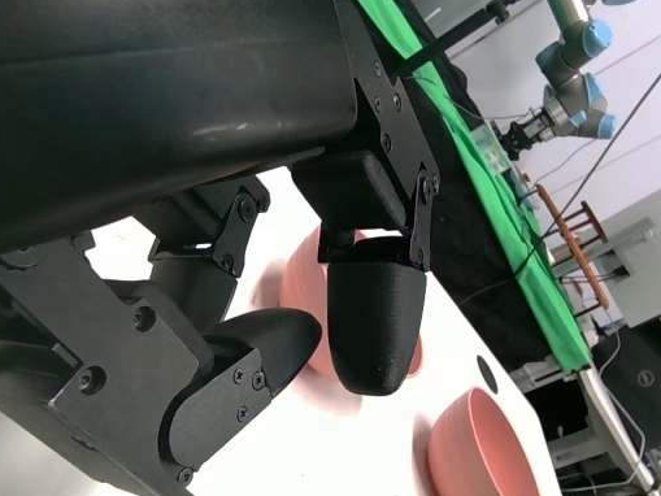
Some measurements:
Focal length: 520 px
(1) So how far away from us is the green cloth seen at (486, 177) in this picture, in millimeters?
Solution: 1114
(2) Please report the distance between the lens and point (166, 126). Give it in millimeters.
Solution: 65
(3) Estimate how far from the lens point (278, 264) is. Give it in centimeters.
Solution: 37.3
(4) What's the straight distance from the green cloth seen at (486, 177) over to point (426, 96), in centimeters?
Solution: 23.3
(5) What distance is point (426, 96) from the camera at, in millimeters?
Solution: 1009
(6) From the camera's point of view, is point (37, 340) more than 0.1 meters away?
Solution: No.
